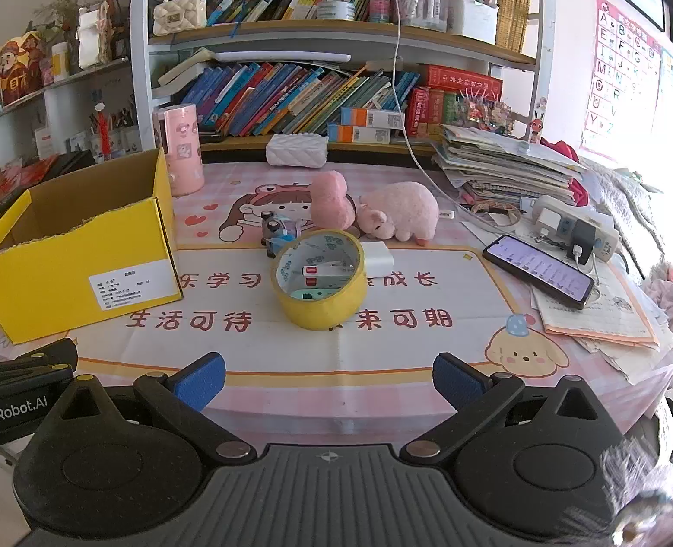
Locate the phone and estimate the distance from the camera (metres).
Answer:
[540, 271], 0.357 metres

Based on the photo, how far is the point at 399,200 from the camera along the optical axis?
0.381 m

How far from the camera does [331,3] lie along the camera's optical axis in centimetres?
49.0

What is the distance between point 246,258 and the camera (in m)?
0.374

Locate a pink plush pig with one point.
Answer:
(400, 210)

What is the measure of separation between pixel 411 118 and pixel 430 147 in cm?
8.3

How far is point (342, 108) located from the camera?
0.648m

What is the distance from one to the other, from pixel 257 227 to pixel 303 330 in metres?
0.202

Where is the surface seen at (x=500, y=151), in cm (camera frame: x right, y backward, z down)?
(28.4, -47.8, -21.1)

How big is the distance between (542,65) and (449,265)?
59.7cm

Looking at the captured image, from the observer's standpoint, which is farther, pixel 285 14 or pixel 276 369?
pixel 285 14

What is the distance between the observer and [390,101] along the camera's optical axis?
68.5cm

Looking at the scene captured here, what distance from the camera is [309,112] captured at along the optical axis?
69.7 centimetres

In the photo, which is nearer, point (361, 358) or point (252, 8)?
point (361, 358)

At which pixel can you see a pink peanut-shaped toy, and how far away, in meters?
[333, 201], 0.387 meters

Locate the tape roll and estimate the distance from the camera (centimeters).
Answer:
(321, 280), 30.9 centimeters

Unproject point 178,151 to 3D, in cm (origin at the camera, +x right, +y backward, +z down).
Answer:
(-26.8, -47.6, -21.1)

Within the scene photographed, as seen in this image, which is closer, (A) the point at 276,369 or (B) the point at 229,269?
(A) the point at 276,369

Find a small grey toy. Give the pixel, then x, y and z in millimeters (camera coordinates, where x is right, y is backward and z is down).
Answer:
[274,230], at (-69, -357, -49)

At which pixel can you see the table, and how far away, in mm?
(382, 372), 255 mm

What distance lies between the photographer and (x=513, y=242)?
16.33 inches

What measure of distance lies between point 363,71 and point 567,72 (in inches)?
31.93

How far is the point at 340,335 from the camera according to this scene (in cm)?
28.5
